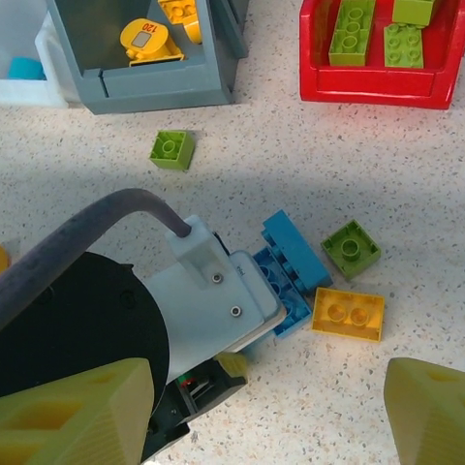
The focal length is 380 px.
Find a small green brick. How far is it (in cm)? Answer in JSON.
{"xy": [350, 247], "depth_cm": 28.5}
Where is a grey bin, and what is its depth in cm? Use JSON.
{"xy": [89, 24], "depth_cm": 36.6}
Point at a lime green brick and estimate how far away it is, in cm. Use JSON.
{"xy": [354, 19], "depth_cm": 34.2}
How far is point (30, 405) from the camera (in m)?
0.069
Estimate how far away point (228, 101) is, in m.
0.346
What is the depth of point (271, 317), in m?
0.186
